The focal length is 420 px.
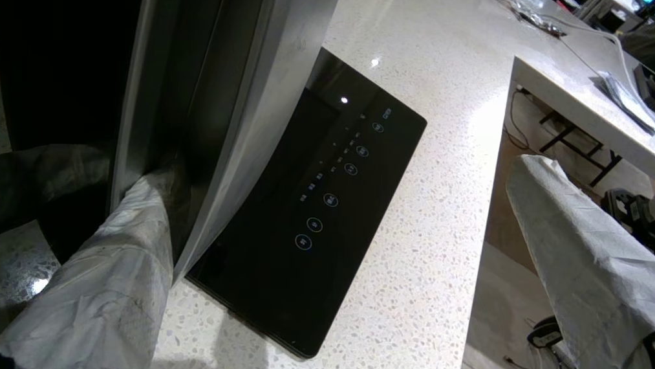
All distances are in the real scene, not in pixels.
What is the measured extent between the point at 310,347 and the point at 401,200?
6.68 inches

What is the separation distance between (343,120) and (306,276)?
0.18m

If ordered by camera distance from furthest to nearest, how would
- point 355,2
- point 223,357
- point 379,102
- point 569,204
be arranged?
point 355,2 > point 379,102 > point 223,357 > point 569,204

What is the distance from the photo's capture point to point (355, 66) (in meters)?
0.49

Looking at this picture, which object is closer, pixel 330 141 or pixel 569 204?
pixel 569 204

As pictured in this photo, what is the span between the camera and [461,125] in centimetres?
51.6

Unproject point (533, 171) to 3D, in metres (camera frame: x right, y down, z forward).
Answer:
(0.054, -0.003, 0.111)

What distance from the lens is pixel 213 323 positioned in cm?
22.9

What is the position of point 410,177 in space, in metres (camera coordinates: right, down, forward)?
(0.078, -0.007, 0.398)

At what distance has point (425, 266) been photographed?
0.33 metres

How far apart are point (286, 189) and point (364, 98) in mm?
174

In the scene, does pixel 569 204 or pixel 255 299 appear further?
pixel 255 299

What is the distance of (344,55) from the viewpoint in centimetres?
49.0

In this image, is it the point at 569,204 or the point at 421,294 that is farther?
the point at 421,294

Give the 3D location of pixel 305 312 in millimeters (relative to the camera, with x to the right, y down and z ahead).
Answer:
(-14, 78, 255)

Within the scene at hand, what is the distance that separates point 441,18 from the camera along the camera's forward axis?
0.74 m

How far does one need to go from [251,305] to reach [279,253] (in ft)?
0.14

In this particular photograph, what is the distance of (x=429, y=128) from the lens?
18.63 inches

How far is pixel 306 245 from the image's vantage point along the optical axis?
11.25 inches

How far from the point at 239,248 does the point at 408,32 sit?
1.610 feet

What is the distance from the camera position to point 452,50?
66.5 cm

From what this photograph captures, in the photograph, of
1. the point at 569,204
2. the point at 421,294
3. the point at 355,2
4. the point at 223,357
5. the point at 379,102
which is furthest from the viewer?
the point at 355,2
